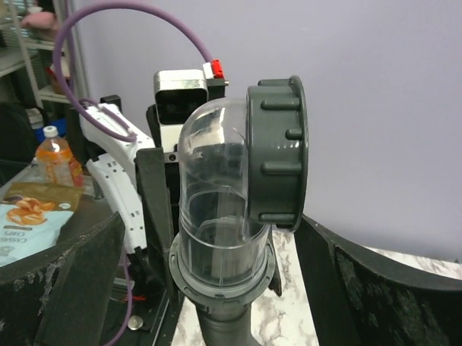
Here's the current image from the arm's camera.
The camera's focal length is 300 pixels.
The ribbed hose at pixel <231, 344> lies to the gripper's right.
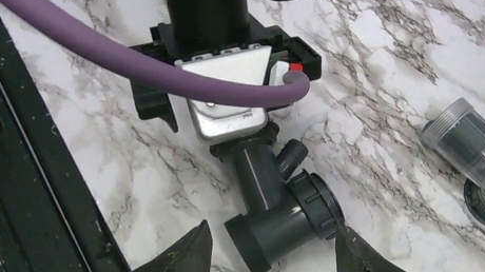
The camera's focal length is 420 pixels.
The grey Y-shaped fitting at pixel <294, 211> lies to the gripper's right.
